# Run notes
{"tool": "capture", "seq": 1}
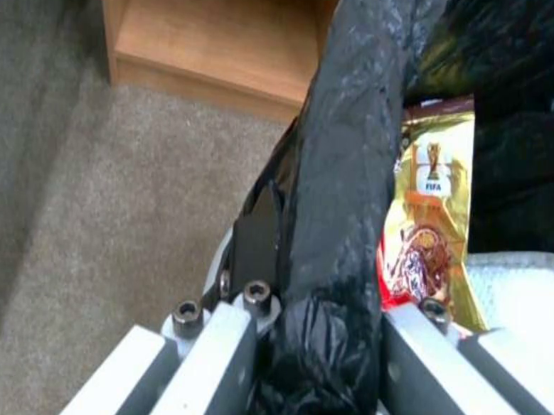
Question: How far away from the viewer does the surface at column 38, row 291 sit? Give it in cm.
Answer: 46.1 cm

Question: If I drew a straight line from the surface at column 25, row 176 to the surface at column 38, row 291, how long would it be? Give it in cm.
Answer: 14.5 cm

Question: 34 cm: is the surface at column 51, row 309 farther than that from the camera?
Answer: yes

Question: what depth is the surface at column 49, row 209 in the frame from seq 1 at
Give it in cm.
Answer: 50.3 cm

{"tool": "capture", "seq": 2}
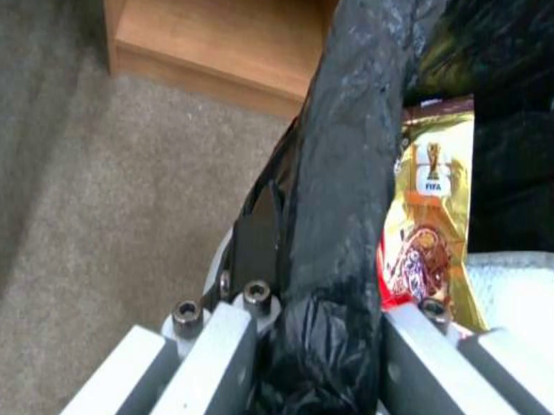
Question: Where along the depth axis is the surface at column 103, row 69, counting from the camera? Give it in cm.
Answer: 59.2 cm

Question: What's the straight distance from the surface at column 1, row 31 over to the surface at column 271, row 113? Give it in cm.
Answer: 48.0 cm

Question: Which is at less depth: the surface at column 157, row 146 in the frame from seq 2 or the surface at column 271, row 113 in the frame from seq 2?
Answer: the surface at column 157, row 146 in the frame from seq 2

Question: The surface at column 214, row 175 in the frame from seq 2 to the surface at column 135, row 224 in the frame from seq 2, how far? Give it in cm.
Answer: 14.8 cm

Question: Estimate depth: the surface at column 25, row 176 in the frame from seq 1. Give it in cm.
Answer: 50.8 cm

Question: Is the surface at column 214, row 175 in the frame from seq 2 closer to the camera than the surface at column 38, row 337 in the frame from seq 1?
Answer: no

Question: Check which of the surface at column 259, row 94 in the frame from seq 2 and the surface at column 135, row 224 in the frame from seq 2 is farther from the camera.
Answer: the surface at column 259, row 94 in the frame from seq 2

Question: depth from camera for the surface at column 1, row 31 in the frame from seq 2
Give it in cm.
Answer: 55.2 cm

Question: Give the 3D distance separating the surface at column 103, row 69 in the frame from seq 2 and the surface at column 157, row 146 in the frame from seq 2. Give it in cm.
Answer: 14.7 cm

